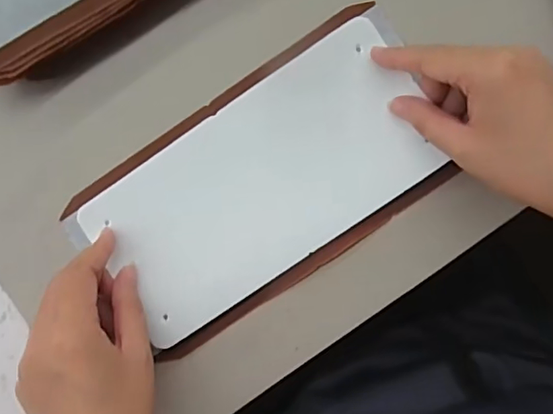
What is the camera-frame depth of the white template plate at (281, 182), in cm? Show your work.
Edge pixels: (73, 241), (383, 28)
Real span parallel to the image plane: about 24.8 cm
Span in pixels = sqrt((383 - 73)^2 + (241 - 28)^2) = 376 px
Focal length: about 530 px
Distance = focal length * real span / span in pixels = 530 * 24.8 / 376 = 35.0 cm
